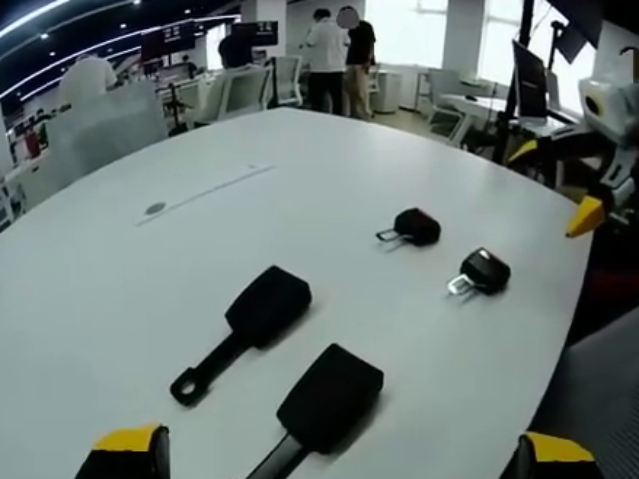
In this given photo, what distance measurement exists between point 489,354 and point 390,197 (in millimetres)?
301

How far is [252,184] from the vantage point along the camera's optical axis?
53.4 centimetres

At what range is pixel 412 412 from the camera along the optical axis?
20.6 cm

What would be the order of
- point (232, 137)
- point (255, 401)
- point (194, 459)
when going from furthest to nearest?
point (232, 137) > point (255, 401) > point (194, 459)

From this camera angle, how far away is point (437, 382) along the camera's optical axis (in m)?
0.226

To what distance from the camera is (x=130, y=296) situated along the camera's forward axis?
31.9cm

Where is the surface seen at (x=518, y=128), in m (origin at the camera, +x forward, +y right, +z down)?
(0.735, 0.570, -0.351)

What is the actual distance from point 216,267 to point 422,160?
19.32 inches

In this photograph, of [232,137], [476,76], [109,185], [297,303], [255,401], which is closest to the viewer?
[255,401]

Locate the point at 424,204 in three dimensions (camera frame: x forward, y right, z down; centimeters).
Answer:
(46.9, 16.4, -5.8)

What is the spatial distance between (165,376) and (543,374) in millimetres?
357

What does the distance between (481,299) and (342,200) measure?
256 mm

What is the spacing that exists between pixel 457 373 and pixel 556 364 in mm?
120

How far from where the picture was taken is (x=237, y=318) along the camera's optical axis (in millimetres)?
261

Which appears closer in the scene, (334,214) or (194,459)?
(194,459)

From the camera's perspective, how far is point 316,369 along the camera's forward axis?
21.2 centimetres

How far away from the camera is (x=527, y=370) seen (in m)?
0.224

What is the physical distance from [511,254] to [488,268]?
0.314 feet

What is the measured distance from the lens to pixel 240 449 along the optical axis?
0.185 m

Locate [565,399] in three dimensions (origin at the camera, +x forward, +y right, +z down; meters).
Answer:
(0.187, 0.225, 0.138)

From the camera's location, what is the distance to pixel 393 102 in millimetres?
4230

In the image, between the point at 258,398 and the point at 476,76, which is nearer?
the point at 258,398

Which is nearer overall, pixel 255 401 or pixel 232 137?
pixel 255 401
